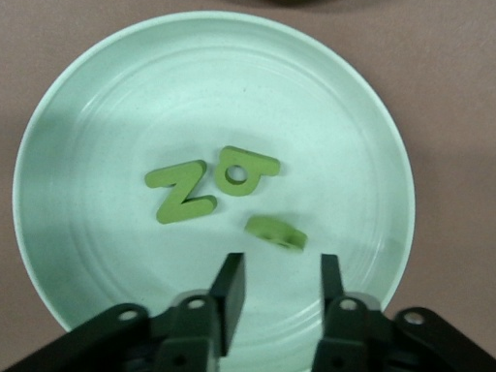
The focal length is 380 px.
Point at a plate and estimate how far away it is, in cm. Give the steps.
Pixel: (88, 102)
Edges: (24, 135), (412, 242)
Span in the image = √((412 - 24)² + (242 - 135)²) = 402 px
Actual span ≈ 19.2 cm
Depth = focal length · actual span / span in the image = 380 · 19.2 / 402 = 18.1 cm
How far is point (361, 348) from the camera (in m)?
0.090
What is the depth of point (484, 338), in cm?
22.4
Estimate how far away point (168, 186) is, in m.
0.201
